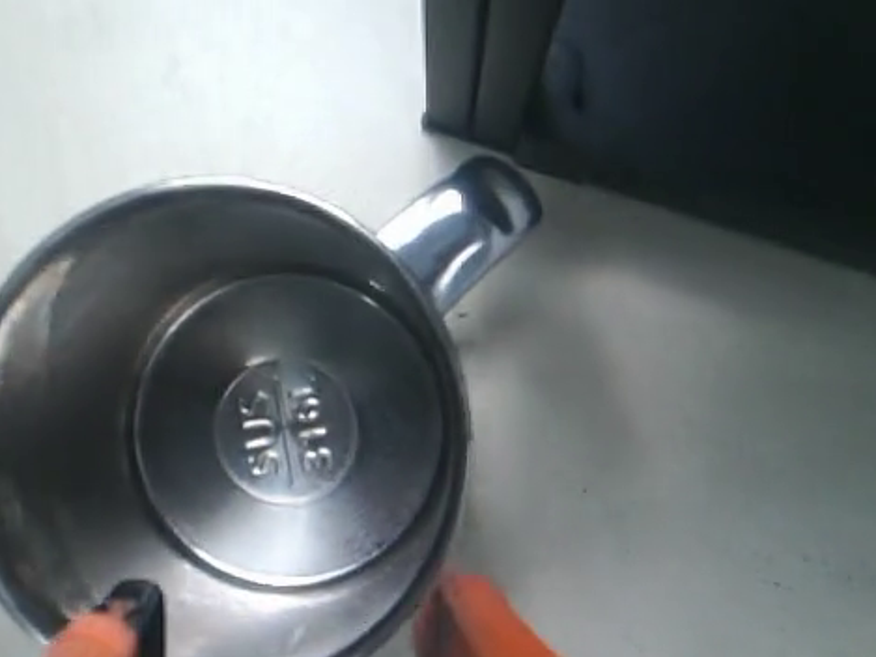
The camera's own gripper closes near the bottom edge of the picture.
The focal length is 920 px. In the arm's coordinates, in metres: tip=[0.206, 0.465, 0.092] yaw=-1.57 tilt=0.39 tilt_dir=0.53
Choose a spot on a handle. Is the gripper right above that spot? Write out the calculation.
Handle: pixel (469, 217)
Where the gripper would land: (359, 562)
Gap right in the picture ≈ 0.019 m
Gap up in the picture ≈ 0.065 m
Picture right, in the arm's axes = (cos(yaw), sin(yaw)) = (cos(-1.57), sin(-1.57)) = (0.001, -1.000)
Picture up, in the arm's axes = (-sin(yaw), cos(yaw)) = (1.000, 0.001)
Move = gap right × picture right + gap up × picture up = 0.019 × (0.001, -1.000) + 0.065 × (1.000, 0.001) = (0.065, -0.019) m
New position = tip + move = (0.206, 0.465) + (0.065, -0.019) = (0.271, 0.446) m
Length of the move = √(0.065² + (-0.019)²) = 0.068 m
Lined up (within 0.02 m)? 0.068 ≥ 0.02, so no
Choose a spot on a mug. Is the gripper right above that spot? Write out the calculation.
Mug: pixel (296, 495)
Where the gripper would land: (359, 562)
Gap right in the picture ≈ -0.013 m
Gap up in the picture ≈ 0.011 m
Picture right, in the arm's axes = (cos(yaw), sin(yaw)) = (cos(-1.57), sin(-1.57)) = (0.001, -1.000)
Picture up, in the arm's axes = (-sin(yaw), cos(yaw)) = (1.000, 0.001)
Move = gap right × picture right + gap up × picture up = -0.013 × (0.001, -1.000) + 0.011 × (1.000, 0.001) = (0.011, 0.013) m
New position = tip + move = (0.206, 0.465) + (0.011, 0.013) = (0.217, 0.478) m
Length of the move = √(0.011² + 0.013²) = 0.017 m
Lined up (within 0.02 m)? 0.017 < 0.02, so yes
